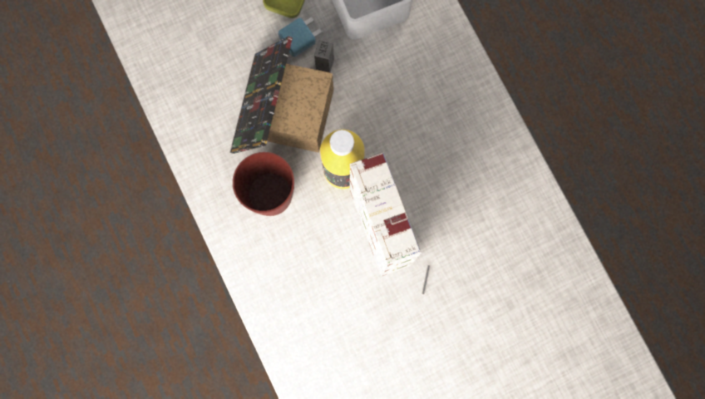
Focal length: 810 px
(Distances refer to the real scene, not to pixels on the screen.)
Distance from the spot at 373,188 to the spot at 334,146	79 mm
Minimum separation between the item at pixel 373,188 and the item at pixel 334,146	5 mm
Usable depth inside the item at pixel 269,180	95 mm
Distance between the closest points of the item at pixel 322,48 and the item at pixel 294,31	18 mm
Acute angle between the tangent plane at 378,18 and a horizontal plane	90°
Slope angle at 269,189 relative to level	0°
